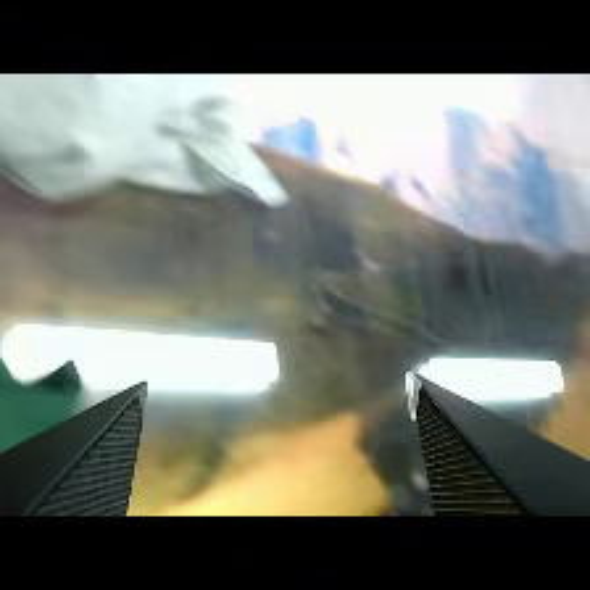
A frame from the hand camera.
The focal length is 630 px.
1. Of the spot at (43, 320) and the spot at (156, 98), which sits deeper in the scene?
The spot at (156, 98).
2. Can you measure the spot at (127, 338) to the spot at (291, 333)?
Roughly 123mm.
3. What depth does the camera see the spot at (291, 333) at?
Roughly 457mm.
